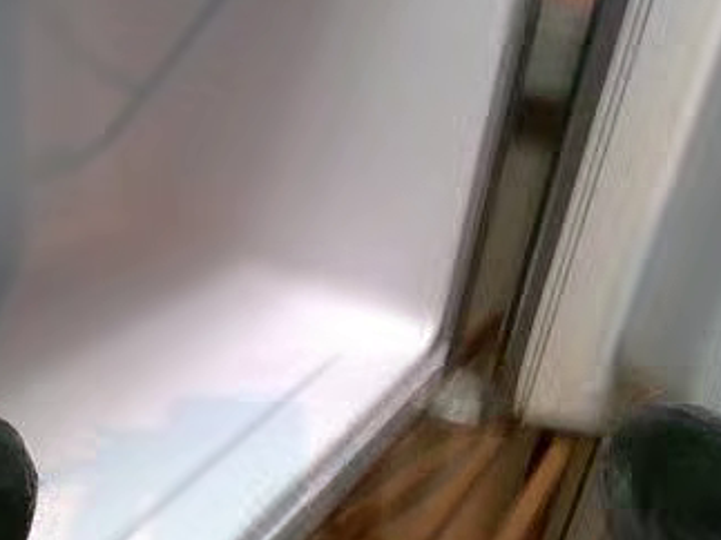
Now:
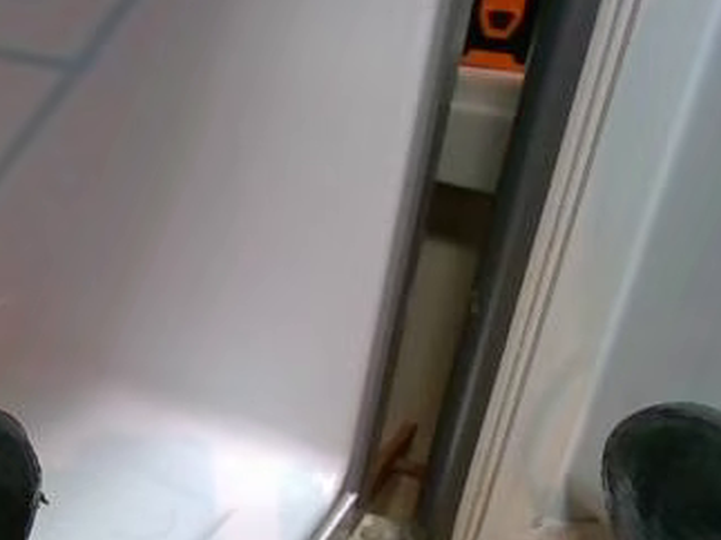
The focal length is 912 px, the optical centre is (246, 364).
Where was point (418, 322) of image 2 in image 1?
[502, 212]
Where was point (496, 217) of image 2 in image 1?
[569, 121]
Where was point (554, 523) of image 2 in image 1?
[609, 387]
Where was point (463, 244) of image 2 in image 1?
[547, 141]
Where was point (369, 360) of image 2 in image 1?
[457, 242]
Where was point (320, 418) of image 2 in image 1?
[415, 292]
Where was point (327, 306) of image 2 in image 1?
[424, 196]
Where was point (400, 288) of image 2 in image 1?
[486, 181]
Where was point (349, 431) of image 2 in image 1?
[438, 303]
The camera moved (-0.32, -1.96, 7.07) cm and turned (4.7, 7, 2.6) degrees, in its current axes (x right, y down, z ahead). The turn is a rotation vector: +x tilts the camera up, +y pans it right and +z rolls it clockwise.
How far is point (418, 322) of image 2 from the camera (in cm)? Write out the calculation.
Match in image 1: (502, 212)
Lens distortion: small
Without the rotation = (502, 212) rotated by (-4.7, -7, -2.6) degrees = (378, 282)
Parallax in x = 378 − 418 = -40 px
Pixels from centre = 378 − 246 = 132 px
Depth = (focal length × move right − pixels from centre × move ahead) ÷ parallax = (912 × (-0.32) − 132 × 7.07) ÷ (-40) = (-291.84 − 933.24) ÷ (-40) = -1225.08 ÷ (-40) = 30.6 cm
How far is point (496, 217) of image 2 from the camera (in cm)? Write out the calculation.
Match in image 1: (569, 121)
Lens distortion: small
Without the rotation = (569, 121) rotated by (-4.7, -7, -2.6) degrees = (435, 195)
Parallax in x = 435 − 496 = -61 px
Pixels from centre = 435 − 246 = 189 px
Depth = (focal length × move right − pixels from centre × move ahead) ÷ parallax = (912 × (-0.32) − 189 × 7.07) ÷ (-61) = (-291.84 − 1336.23) ÷ (-61) = -1628.07 ÷ (-61) = 26.7 cm
